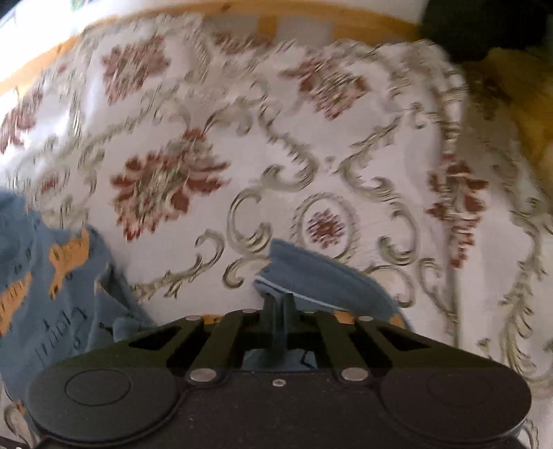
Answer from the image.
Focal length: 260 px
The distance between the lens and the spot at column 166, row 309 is 18.5 cm.
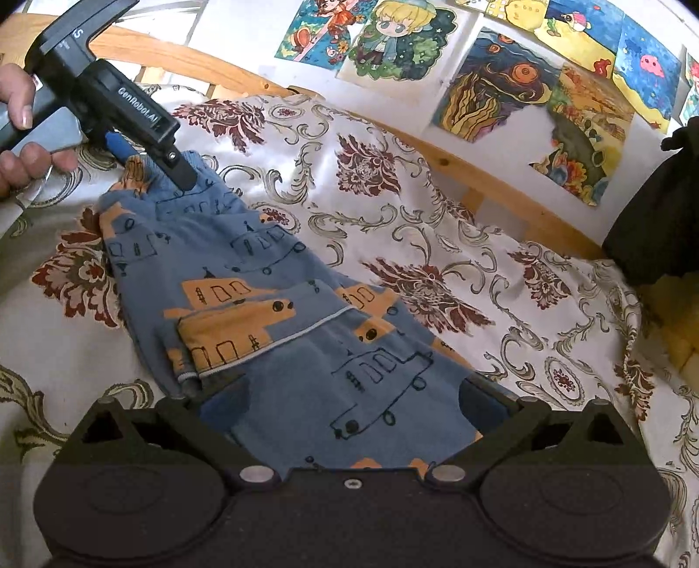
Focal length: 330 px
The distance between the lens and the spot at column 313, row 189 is 46.9 cm.
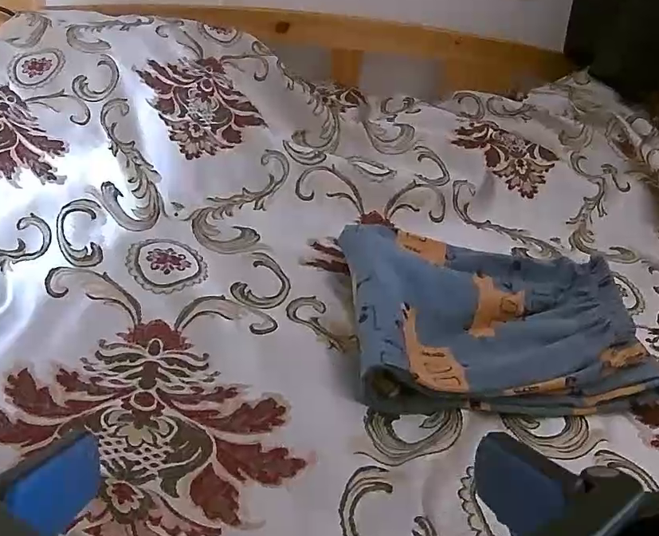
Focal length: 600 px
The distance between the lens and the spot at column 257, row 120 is 64.3 cm.
